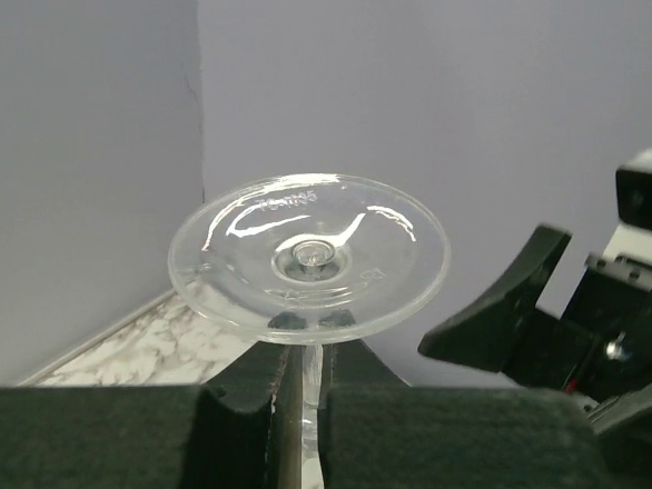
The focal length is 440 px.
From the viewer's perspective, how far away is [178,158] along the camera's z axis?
82.3 cm

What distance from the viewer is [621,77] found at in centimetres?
46.7

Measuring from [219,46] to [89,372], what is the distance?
1.921 feet

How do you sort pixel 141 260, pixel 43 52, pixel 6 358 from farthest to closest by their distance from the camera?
pixel 141 260, pixel 6 358, pixel 43 52

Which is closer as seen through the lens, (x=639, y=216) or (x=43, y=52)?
(x=639, y=216)

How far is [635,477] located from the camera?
182 millimetres

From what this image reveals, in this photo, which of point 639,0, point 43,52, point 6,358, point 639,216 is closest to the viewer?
point 639,216

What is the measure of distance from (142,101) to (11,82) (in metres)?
0.194

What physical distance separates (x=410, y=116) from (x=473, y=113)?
8.9 cm

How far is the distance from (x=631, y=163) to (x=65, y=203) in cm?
70.3

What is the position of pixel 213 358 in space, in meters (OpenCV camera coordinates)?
(-0.202, 0.204, 0.780)

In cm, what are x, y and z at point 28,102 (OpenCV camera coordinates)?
(-38.0, -18.1, 56.6)

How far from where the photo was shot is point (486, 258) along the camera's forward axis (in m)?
0.651

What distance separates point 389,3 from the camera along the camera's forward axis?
56.2 centimetres

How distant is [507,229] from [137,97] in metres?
0.602

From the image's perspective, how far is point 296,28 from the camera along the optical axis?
64.8 centimetres

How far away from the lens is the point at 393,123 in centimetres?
63.5

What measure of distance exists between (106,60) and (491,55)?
528mm

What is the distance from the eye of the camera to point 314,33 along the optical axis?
0.637m

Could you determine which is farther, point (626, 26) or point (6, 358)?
point (6, 358)

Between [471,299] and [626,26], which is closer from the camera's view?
[626,26]

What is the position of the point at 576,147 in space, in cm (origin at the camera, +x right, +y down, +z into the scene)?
(30.7, -11.9, 52.3)

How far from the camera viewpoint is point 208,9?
716mm
